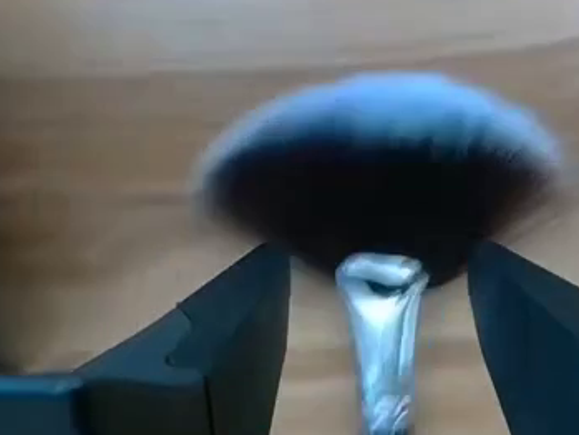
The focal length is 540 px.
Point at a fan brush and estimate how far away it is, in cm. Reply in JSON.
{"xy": [379, 195], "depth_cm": 11.5}
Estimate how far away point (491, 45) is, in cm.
10.9
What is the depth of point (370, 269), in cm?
11.8
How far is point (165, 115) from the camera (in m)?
0.117
